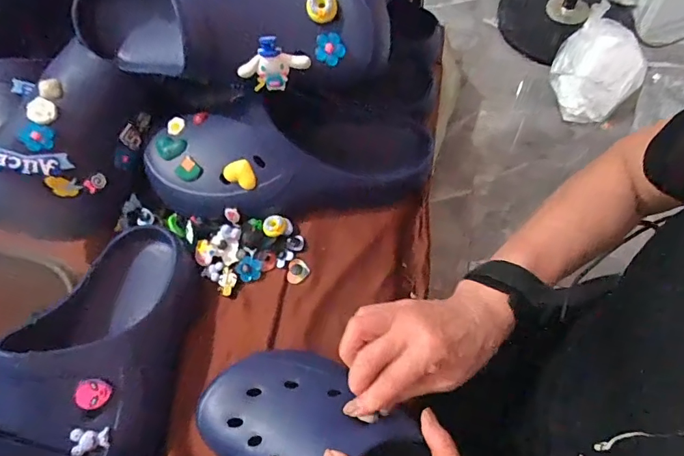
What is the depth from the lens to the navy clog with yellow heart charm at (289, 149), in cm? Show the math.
Edge pixels: (143, 158), (432, 152)
Real size across the line of sight ≈ 30.2 cm
Size in the image = √((432 − 143)² + (158 − 152)²) = 289 px
Focal length ≈ 450 px
Depth = focal length × real size / size in the image = 450 × 30.2 / 289 = 47.0 cm
